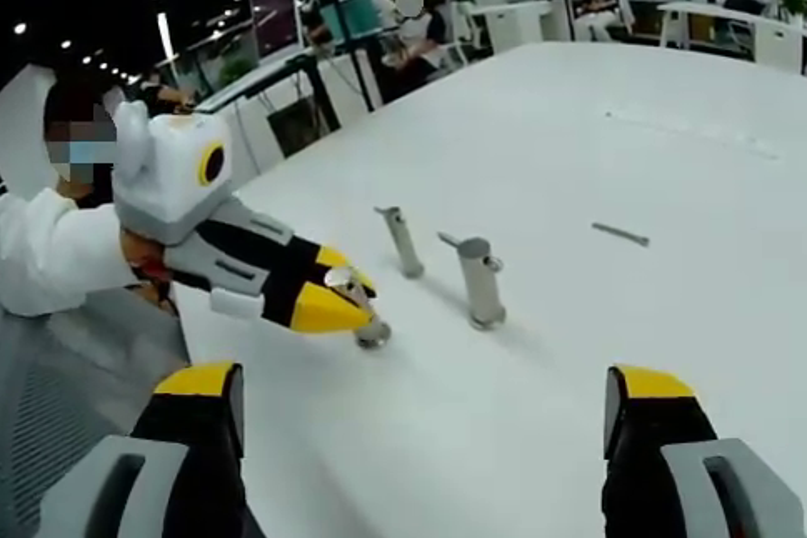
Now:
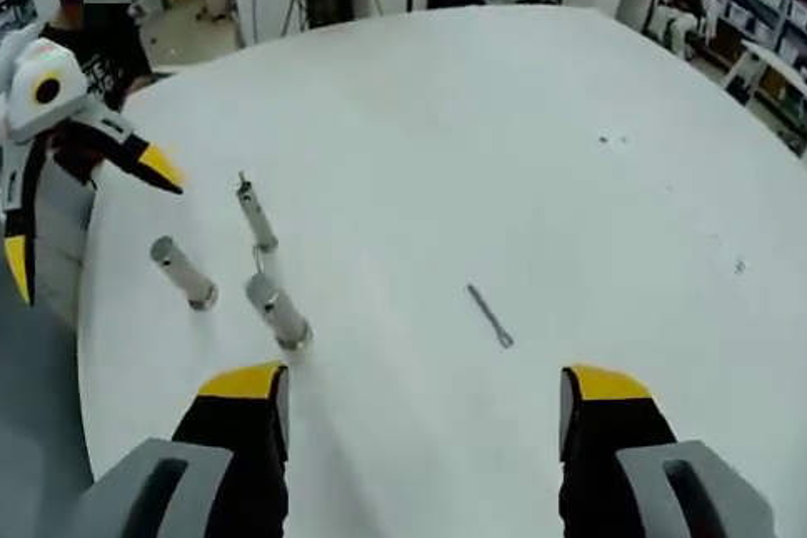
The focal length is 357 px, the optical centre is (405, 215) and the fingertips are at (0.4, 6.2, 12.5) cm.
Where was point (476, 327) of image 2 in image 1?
[617, 244]
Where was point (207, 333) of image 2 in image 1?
[404, 364]
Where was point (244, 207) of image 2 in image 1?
[393, 231]
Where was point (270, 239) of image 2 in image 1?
[417, 266]
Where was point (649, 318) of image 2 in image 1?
[716, 193]
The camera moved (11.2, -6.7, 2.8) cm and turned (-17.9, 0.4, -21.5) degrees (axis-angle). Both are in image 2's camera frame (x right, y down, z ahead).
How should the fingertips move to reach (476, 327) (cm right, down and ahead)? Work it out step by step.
In image 1: (617, 244)
Lens distortion: too large to triangulate
Estimated depth ~ 22.4 cm
Right of the camera ~ 4.6 cm
Down from the camera ~ 7.4 cm
From the fingertips = (right, down, depth) - fingertips = (4.6, 7.4, 22.4) - (0.4, 6.2, 12.5) = (4.2, 1.2, 9.9) cm
Between the fingers? no
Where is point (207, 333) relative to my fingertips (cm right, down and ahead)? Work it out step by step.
In image 1: (404, 364)
Lens distortion: too large to triangulate
Estimated depth ~ 21.4 cm
Right of the camera ~ -14.0 cm
Down from the camera ~ 8.4 cm
From the fingertips = (right, down, depth) - fingertips = (-14.0, 8.4, 21.4) - (0.4, 6.2, 12.5) = (-14.4, 2.2, 8.9) cm
Between the fingers? no
